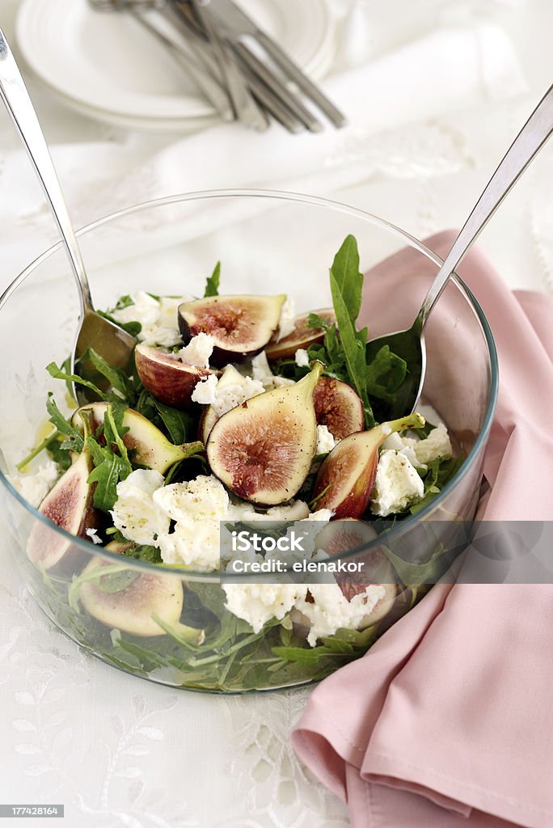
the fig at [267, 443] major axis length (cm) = 6
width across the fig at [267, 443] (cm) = 4
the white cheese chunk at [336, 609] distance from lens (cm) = 48
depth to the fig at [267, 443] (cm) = 54
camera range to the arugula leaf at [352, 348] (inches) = 23
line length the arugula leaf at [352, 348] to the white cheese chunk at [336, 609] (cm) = 13
